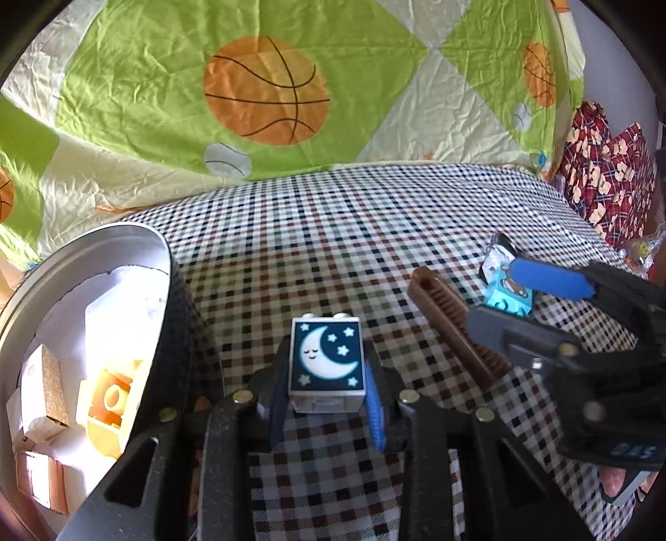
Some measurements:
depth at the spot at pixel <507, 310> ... 6 in.
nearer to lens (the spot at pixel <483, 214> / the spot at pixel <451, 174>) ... The spot at pixel <483, 214>.
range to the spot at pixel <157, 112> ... 8 in.
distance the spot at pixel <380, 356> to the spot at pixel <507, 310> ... 4 in.
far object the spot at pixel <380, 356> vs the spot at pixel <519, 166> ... The spot at pixel <519, 166>.
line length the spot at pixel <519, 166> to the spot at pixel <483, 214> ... 11 in.
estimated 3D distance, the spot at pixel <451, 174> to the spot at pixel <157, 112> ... 17 in.
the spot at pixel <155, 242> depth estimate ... 6 in.
